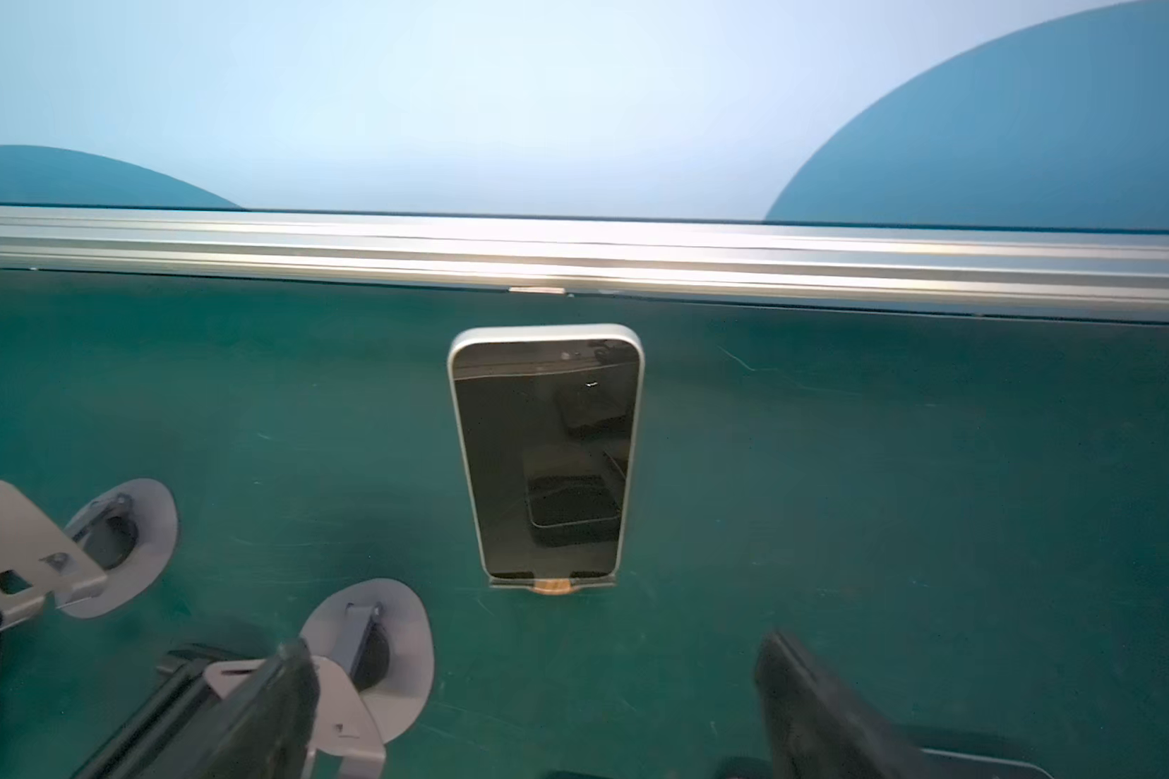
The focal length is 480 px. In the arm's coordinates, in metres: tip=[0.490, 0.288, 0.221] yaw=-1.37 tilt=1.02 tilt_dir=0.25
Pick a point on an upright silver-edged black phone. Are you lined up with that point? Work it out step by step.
Upright silver-edged black phone: pixel (546, 455)
Spot straight below the gripper: (554, 686)
Error right in the image ≈ 0.004 m
Error up in the image ≈ 0.075 m
Image right, in the arm's axes = (cos(yaw), sin(yaw)) = (cos(-1.37), sin(-1.37)) = (0.199, -0.980)
Image up, in the arm's axes = (-sin(yaw), cos(yaw)) = (0.980, 0.199)
Move = error right × image right + error up × image up = 0.004 × (0.199, -0.980) + 0.075 × (0.980, 0.199) = (0.074, 0.011) m
Target = tip + move = (0.490, 0.288) + (0.074, 0.011) = (0.564, 0.299) m
Distance to move = √(0.074² + 0.011²) = 0.075 m
Lined up (within 0.02 m)? 0.075 ≥ 0.02, so no
